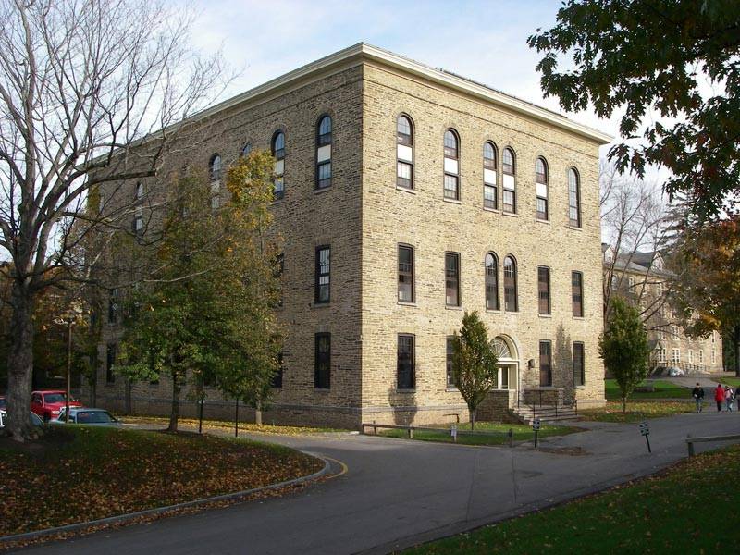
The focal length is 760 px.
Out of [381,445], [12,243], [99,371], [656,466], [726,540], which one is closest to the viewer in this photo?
[726,540]

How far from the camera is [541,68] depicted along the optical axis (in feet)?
42.1

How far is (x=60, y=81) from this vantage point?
47.8ft

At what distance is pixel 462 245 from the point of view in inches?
1325

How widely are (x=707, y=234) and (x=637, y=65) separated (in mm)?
9190

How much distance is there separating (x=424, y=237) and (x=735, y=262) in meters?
14.5

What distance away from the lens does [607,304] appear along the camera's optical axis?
171 feet

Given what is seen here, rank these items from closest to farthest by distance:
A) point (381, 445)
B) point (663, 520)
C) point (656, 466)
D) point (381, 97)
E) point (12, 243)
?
point (663, 520) → point (12, 243) → point (656, 466) → point (381, 445) → point (381, 97)

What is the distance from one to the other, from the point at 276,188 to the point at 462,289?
945cm

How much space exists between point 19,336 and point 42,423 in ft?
12.0

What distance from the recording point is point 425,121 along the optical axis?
32.5 meters

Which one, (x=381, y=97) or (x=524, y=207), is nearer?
(x=381, y=97)

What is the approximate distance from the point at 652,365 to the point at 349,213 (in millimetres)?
34666

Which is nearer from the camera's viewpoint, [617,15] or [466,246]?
[617,15]

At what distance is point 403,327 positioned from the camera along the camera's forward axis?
30781 millimetres

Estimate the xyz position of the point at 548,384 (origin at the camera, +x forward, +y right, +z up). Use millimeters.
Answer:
(37312, 8750, -5250)

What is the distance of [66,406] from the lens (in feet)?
102

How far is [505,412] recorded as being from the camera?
32.3m

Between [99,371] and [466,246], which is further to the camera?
[99,371]

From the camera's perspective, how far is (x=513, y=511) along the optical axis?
13.5 metres

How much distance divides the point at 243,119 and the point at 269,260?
10161mm

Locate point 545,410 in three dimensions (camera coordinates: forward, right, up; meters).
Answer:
(34.12, 7.88, -5.97)

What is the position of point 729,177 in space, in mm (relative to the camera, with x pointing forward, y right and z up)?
(11352, 5372, 1500)
